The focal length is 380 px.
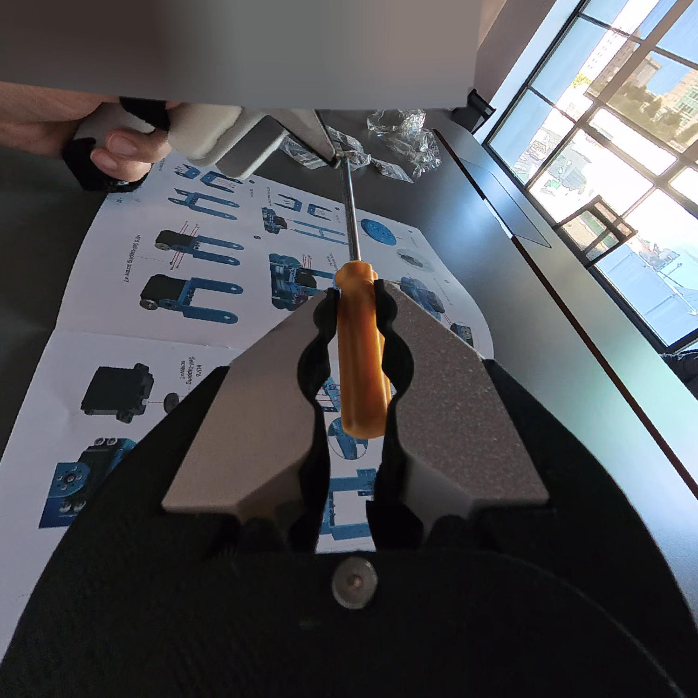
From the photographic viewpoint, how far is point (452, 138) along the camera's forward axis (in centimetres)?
80.4

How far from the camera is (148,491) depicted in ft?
0.23

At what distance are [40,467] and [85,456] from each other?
0.53 inches

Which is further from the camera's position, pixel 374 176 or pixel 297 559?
pixel 374 176

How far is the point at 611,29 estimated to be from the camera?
357.5 centimetres

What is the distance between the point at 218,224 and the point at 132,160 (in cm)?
6.8

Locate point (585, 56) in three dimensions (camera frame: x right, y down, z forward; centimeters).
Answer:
(260.0, -323.4, 381.7)

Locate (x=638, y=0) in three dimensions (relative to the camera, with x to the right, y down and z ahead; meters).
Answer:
(2.847, -3.444, 3.351)

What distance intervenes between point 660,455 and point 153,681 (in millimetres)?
438

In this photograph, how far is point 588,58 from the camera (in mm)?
3781

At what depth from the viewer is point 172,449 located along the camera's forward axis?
76mm

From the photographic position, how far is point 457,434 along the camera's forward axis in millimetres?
77

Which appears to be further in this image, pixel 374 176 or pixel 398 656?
pixel 374 176

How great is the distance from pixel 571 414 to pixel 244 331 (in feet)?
0.93

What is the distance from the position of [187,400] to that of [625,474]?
352mm

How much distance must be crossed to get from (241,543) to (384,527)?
0.14 m

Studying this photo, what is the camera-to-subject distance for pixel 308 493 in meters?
0.08

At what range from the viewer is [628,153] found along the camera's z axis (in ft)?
10.97

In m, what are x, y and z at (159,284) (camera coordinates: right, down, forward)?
(-0.105, -0.037, 0.209)

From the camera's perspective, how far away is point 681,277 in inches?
115.35
